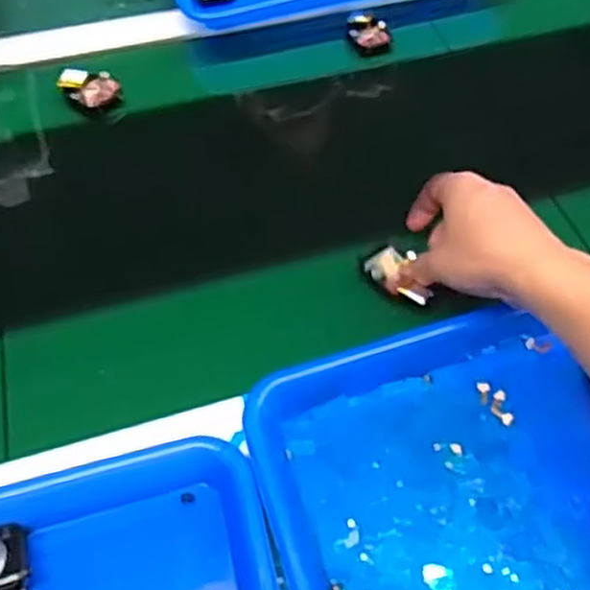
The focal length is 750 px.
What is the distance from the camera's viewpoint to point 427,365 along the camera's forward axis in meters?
0.472

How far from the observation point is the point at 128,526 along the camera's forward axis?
0.427 m

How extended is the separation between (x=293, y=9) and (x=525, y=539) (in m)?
0.526

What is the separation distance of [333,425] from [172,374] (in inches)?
6.48

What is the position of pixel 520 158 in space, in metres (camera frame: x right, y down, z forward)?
(0.420, -0.254, 1.358)

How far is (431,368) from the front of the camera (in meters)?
0.471

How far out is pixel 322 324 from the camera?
1.885 feet

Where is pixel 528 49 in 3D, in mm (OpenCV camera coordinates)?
(411, -434, 1281)

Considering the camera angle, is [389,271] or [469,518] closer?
[469,518]

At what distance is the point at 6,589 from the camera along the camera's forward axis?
15.55 inches

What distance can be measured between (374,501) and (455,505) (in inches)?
1.77

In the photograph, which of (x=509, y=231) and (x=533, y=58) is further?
(x=533, y=58)

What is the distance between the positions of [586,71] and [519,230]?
982mm

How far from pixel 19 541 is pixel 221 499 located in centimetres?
10.3

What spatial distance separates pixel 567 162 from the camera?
1.333 metres

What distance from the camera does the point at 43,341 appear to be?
0.532 m

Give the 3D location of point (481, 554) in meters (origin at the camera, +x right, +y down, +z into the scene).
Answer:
(0.101, 0.140, 0.399)

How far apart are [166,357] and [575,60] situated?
3.300 ft

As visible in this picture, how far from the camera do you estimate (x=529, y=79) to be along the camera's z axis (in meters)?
1.298

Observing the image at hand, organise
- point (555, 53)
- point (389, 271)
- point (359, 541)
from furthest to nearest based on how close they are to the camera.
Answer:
point (555, 53), point (389, 271), point (359, 541)

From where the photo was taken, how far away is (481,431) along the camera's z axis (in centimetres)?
44.4

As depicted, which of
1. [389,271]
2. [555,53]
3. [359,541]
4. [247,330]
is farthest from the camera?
[555,53]

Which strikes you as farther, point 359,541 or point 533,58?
point 533,58
